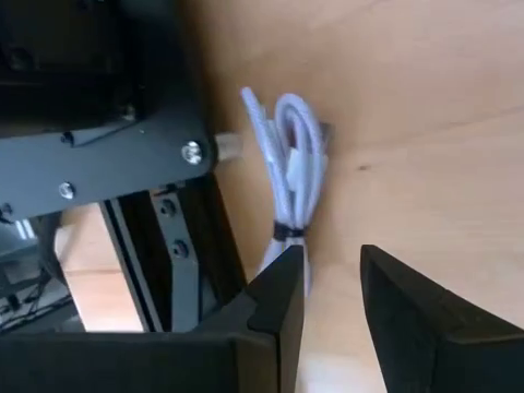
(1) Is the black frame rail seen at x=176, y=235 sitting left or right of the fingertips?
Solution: left
